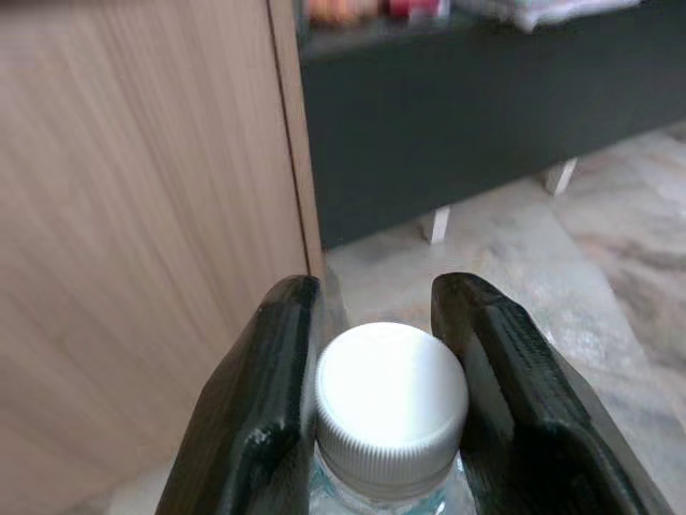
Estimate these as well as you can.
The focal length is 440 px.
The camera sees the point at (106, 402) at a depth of 49.5 centimeters.
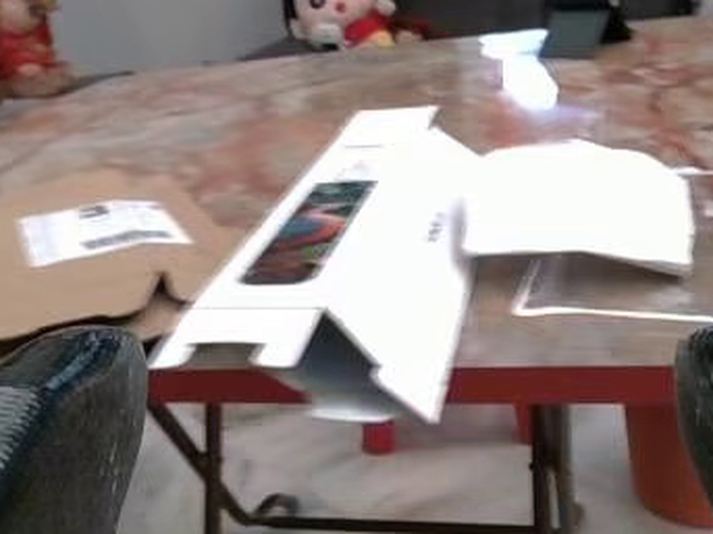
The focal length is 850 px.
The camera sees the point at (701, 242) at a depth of 42.7 centimeters.
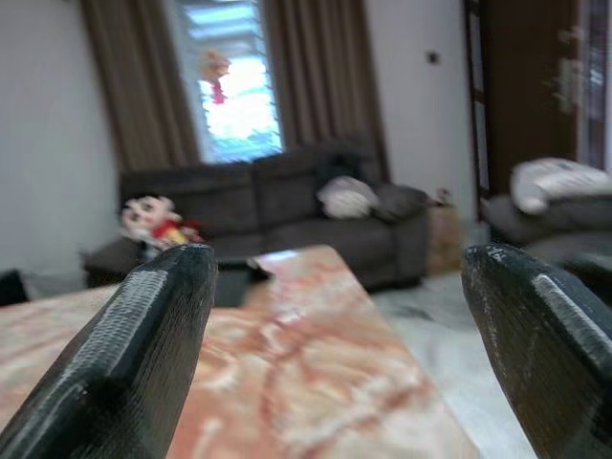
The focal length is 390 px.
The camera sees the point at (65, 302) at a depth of 80.7 centimeters.
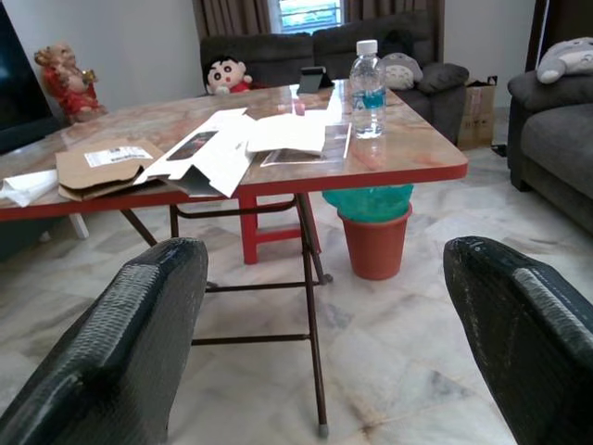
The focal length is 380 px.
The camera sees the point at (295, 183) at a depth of 46.1 centimeters.
